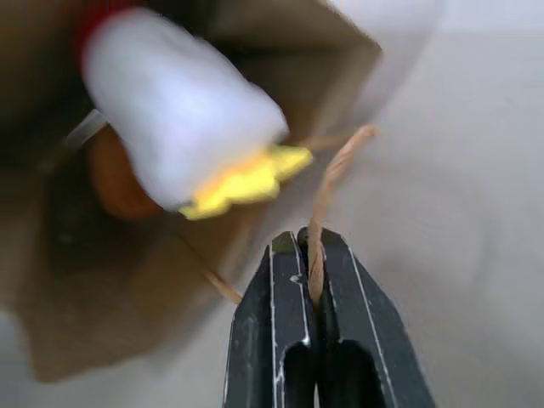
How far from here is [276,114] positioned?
12.5cm

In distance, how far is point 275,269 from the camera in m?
0.070

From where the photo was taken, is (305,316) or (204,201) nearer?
(305,316)

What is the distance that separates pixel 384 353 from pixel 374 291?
1.2 centimetres

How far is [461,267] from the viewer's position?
0.110 metres

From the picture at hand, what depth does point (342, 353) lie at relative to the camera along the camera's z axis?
0.194 feet

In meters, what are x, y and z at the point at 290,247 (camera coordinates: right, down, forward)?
(0.005, 0.010, 0.076)

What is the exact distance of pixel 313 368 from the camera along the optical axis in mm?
60

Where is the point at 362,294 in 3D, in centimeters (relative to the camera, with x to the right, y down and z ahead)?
(1.8, 1.7, 6.5)

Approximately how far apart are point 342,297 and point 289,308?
10 millimetres

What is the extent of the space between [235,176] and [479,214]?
0.088 metres

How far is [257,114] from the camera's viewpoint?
0.121 metres

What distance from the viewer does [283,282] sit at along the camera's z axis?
67mm

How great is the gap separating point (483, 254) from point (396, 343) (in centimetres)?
7.1

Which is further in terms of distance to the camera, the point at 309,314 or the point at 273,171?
the point at 273,171

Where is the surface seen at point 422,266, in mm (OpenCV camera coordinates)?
(54, 22, 116)

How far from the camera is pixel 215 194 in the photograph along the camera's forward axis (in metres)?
0.122

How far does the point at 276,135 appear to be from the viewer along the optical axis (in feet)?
0.416

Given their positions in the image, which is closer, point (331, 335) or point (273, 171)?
point (331, 335)
